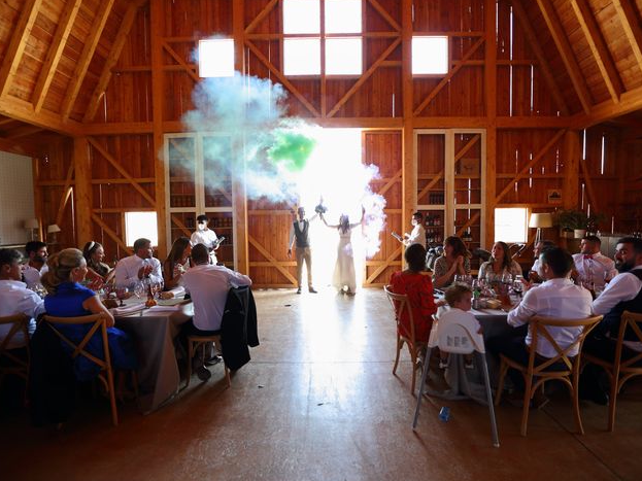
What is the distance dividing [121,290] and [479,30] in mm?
9447

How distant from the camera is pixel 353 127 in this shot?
29.8ft

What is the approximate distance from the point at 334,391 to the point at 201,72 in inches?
327

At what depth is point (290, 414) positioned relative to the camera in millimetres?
3302

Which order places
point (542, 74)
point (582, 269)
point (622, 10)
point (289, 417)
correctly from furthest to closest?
point (542, 74), point (622, 10), point (582, 269), point (289, 417)

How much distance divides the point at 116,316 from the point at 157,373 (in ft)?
1.98

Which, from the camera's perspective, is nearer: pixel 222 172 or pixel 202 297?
pixel 202 297

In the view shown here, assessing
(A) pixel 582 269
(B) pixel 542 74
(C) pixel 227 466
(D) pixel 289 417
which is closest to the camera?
(C) pixel 227 466

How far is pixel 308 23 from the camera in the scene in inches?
362

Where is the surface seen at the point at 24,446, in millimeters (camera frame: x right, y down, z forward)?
(-2188, 1520, 2901)

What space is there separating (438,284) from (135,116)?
28.1ft

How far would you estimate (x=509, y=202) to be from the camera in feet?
31.2

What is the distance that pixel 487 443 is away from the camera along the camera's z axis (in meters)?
2.82

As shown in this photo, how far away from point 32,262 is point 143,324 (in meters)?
2.46

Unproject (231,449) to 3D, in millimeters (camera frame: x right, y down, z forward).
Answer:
(-644, 1502, 2819)

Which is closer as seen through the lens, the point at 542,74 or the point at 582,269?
the point at 582,269

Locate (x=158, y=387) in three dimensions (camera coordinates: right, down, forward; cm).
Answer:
(-139, 126, 336)

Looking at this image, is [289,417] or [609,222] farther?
[609,222]

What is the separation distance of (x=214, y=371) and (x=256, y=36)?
25.5 ft

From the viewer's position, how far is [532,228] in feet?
31.5

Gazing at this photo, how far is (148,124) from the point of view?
928 cm

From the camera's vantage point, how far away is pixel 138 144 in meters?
9.59

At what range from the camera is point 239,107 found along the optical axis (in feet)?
29.9
